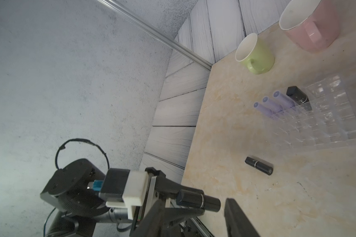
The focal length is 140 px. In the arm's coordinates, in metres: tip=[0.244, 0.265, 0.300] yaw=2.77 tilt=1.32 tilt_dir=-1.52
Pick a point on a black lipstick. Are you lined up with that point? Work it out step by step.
Black lipstick: at (198, 201)
Going straight down, the gripper lands at: (347, 219)
Error right in the picture ~ -0.106 m
Error up in the picture ~ 0.018 m
Picture right, in the arm's axes = (cos(yaw), sin(yaw)) = (cos(2.77), sin(2.77)) = (-0.932, 0.363)
Picture up, in the arm's axes = (-sin(yaw), cos(yaw)) = (-0.363, -0.932)
Move = error right * picture right + error up * picture up = -0.106 * (-0.932, 0.363) + 0.018 * (-0.363, -0.932) = (0.092, -0.055) m
Target = tip + move = (0.244, 0.265) + (0.092, -0.055) = (0.336, 0.210) m
Length of the move = sqrt(0.092**2 + (-0.055)**2) = 0.107 m
Lined up (within 0.02 m)? 0.107 >= 0.02, so no
